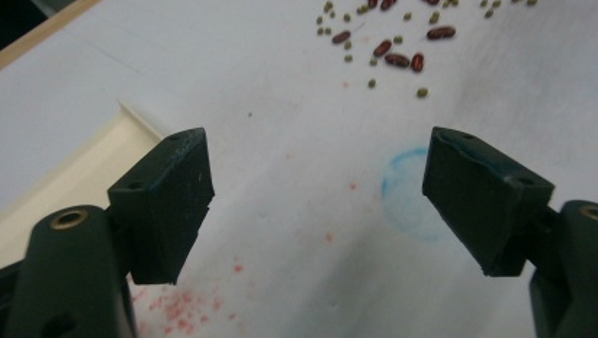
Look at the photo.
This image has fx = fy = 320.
Q1. Which one's further back, pixel x=470, y=92 or pixel x=539, y=153?
A1. Pixel x=470, y=92

Q2. Which one is closer up, pixel x=324, y=12 or pixel x=247, y=221?
A2. Pixel x=247, y=221

Q3. Tell me how far into the scene pixel x=385, y=84 sits, measured from the camera.
A3. Approximately 7.5 inches

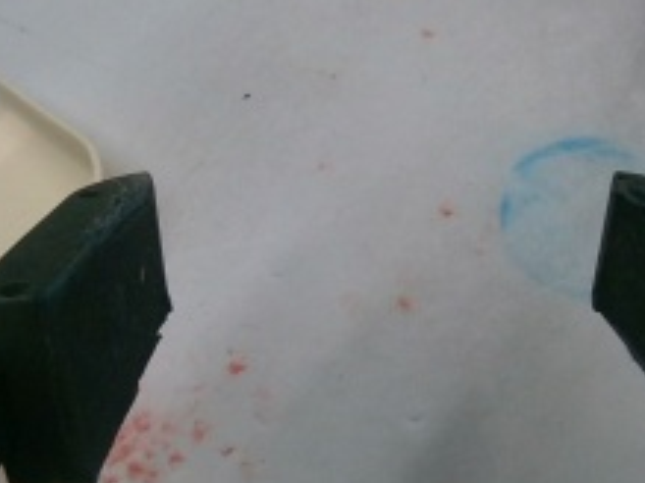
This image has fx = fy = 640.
Q4. Which one's further back, pixel x=80, y=354 or pixel x=354, y=278?
A4. Pixel x=354, y=278

Q5. Which one is closer up, pixel x=337, y=399 or pixel x=619, y=437?
A5. Pixel x=619, y=437

Q6. Tell me how far into the scene pixel x=322, y=63 sits, measured from the camera.
A6. Approximately 8.6 inches

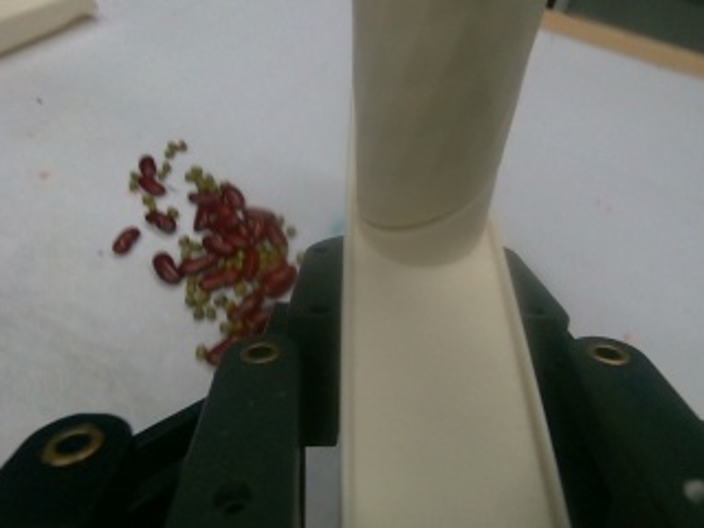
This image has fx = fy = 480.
Q7. Which one's further back, pixel x=509, y=315 or pixel x=205, y=203?
A7. Pixel x=205, y=203

Q8. Which one is closer up, pixel x=449, y=507 or pixel x=586, y=245?
A8. Pixel x=449, y=507

Q9. Tell me how far into the scene pixel x=150, y=295 sits, measured from the camera.
A9. Approximately 7.4 inches

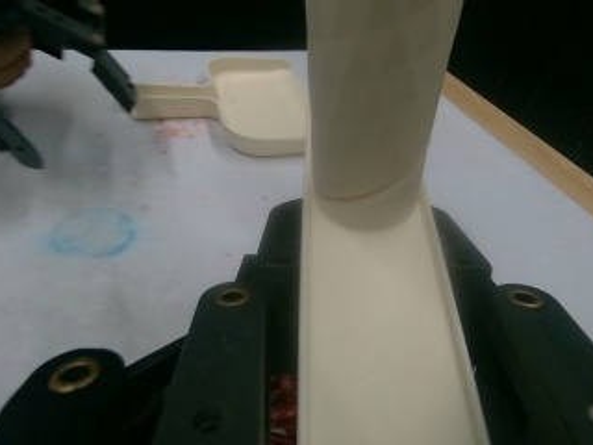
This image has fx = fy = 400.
Q10. Which one's further back, pixel x=19, y=149 or pixel x=256, y=151?
A10. Pixel x=256, y=151

Q11. Which one is closer up, pixel x=80, y=312 or pixel x=149, y=416?
A11. Pixel x=149, y=416

Q12. Tell me how far into the scene pixel x=189, y=139 sits, measured from the camera.
A12. Approximately 13.9 inches

